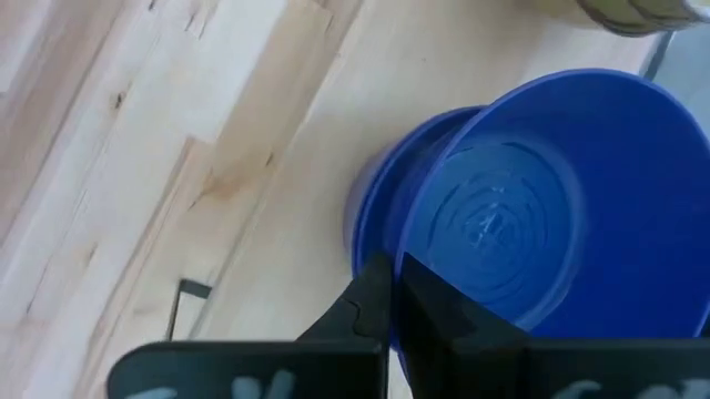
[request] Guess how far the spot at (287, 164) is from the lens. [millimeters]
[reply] Around 167 mm.
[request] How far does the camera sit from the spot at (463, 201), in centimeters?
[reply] Maybe 14.1 cm.
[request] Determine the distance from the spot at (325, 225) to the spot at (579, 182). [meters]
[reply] Looks like 0.112 m.
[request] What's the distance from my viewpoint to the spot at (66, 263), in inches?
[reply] Estimated at 10.5 in.
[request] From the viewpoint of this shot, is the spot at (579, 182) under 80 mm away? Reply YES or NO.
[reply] NO
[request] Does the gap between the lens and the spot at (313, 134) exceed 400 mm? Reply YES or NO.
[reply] NO
